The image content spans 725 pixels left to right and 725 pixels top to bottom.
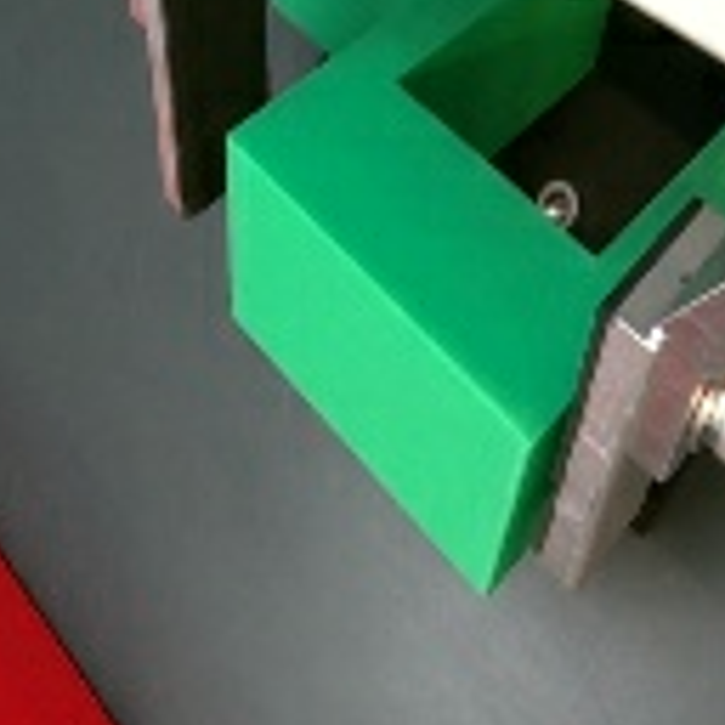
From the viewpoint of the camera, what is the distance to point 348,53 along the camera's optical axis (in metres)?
0.175

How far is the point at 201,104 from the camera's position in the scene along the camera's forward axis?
0.162 m

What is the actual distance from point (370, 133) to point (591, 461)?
0.063m

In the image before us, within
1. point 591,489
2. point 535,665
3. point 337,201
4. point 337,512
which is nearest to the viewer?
point 591,489

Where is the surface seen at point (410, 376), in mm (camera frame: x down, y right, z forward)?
(2, 7, 141)

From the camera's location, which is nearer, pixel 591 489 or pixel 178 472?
pixel 591 489

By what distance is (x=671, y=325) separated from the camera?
10.7 cm

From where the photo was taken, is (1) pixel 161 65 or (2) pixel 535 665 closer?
(1) pixel 161 65

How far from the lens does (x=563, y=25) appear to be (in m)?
0.209

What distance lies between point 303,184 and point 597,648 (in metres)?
0.108

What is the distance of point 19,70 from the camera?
0.293m

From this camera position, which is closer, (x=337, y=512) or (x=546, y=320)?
(x=546, y=320)

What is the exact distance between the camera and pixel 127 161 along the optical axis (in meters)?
0.271

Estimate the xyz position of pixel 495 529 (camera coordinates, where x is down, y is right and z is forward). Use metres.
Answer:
(0.020, 0.021, 0.141)

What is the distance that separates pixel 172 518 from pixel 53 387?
54 mm

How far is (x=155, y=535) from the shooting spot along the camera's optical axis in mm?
248

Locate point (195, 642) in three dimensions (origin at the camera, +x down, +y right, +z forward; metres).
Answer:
(0.058, -0.046, 0.238)

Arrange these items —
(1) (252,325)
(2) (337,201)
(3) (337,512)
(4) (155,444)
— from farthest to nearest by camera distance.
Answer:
(4) (155,444) → (3) (337,512) → (1) (252,325) → (2) (337,201)

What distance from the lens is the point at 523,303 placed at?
0.137 metres

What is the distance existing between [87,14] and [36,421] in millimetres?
97

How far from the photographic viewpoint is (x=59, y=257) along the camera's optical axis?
27.5cm

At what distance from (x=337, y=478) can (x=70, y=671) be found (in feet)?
0.295

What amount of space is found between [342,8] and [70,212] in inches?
4.53
